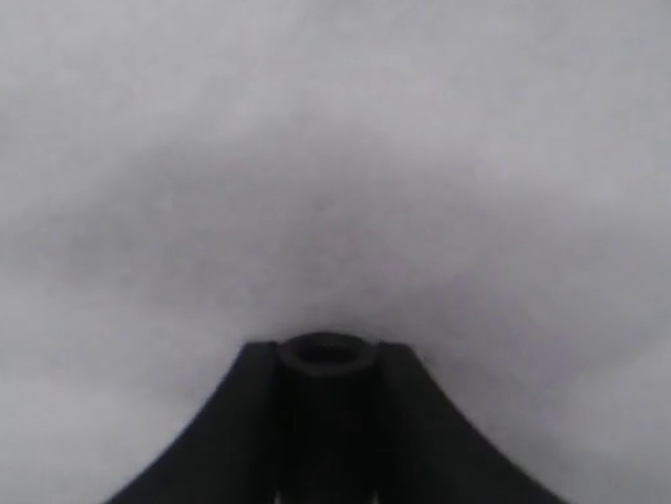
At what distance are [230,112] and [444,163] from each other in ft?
0.14

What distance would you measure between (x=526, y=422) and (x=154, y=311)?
79mm

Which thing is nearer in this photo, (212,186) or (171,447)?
(171,447)

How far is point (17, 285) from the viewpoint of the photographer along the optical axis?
0.12m

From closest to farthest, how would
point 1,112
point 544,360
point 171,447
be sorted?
1. point 171,447
2. point 1,112
3. point 544,360

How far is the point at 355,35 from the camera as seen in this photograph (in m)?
0.12

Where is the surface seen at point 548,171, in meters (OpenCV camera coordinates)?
(0.041, -0.016, 0.125)

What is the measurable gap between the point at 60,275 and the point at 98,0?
5.0 cm

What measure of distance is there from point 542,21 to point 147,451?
0.367 ft

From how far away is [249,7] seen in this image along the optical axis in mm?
112

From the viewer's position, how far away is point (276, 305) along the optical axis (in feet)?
0.41

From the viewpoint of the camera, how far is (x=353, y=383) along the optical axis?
0.11 m

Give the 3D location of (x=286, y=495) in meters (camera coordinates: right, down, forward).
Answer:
(-0.009, 0.043, 0.116)

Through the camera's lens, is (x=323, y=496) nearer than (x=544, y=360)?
Yes

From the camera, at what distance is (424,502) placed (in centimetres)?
8.0

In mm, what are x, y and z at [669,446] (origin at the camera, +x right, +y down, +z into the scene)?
(71, 41, 141)

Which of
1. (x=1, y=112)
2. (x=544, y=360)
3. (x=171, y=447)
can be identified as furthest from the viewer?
(x=544, y=360)

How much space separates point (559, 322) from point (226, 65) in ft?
0.27

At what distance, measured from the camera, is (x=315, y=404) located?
0.355ft

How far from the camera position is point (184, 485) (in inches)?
2.90

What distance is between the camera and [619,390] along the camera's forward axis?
0.450 ft

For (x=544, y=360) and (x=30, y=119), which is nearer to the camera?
(x=30, y=119)
